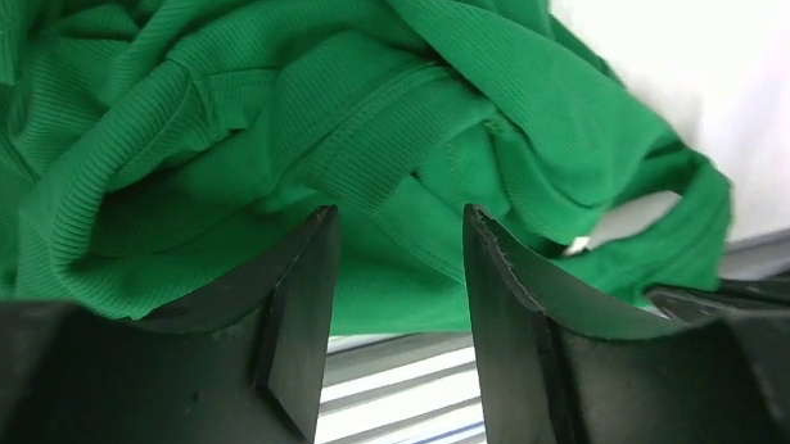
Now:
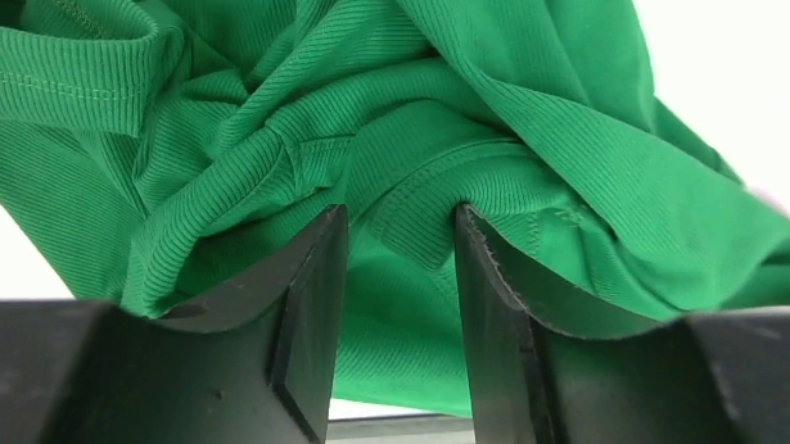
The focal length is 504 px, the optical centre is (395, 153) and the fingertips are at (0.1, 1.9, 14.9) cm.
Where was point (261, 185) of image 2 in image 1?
[170, 124]
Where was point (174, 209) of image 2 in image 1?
[72, 165]
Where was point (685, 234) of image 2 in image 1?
[585, 135]
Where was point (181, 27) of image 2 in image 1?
out of view
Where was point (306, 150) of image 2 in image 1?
[217, 85]
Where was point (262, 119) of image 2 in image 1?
[163, 52]
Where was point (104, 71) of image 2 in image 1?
out of view
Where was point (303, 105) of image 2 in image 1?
[208, 34]
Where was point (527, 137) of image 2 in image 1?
[445, 51]
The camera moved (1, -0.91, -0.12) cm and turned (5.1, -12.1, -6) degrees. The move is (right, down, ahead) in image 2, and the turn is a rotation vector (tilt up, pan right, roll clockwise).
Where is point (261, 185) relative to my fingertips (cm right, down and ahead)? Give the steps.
Same point in image 1: (170, 124)
Lens distortion: small
With the camera's turn undone = (170, 124) rotated by (-5.1, 12.1, 6) degrees = (290, 153)
Disparity in y = 153 - 185 = -32 px
Pixels from centre = 153 - 153 = 0 px
Depth = (focal length · move down - pixels from centre · move ahead) / disparity = (504 · (-0.91) - 0 · (-0.12)) / (-32) = (-458.64 - 0) / (-32) = -458.64 / (-32) = 14.3 cm
Right of the camera = (x - centre x) · depth / focal length = (261 - 395) · 14.3 / 504 = -3.8 cm
Down from the camera = (y - centre y) · depth / focal length = (185 - 153) · 14.3 / 504 = 0.9 cm
From the fingertips = (right, down, depth) - fingertips = (-3.8, 0.9, 14.3) - (0.1, 1.9, 14.9) = (-3.9, -1.0, -0.6) cm
If I closed now, would that point be between the fingertips? maybe
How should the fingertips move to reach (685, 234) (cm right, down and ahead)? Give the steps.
Same point in image 1: (585, 135)
Lens distortion: small
With the camera's turn undone = (585, 135) rotated by (-5.1, 12.1, 6) degrees = (718, 209)
Disparity in x = 718 - 685 = 33 px
Pixels from centre = 718 - 395 = 323 px
Depth = (focal length · move right - pixels from centre · move ahead) / disparity = (504 · 1 - 323 · (-0.12)) / 33 = (504 - (-38.76)) / 33 = 542.76 / 33 = 16.4 cm
Right of the camera = (x - centre x) · depth / focal length = (685 - 395) · 16.4 / 504 = 9.4 cm
Down from the camera = (y - centre y) · depth / focal length = (234 - 153) · 16.4 / 504 = 2.6 cm
From the fingertips = (right, down, depth) - fingertips = (9.4, 2.6, 16.4) - (0.1, 1.9, 14.9) = (9.3, 0.7, 1.5) cm
If I closed now, would that point be between the fingertips? no
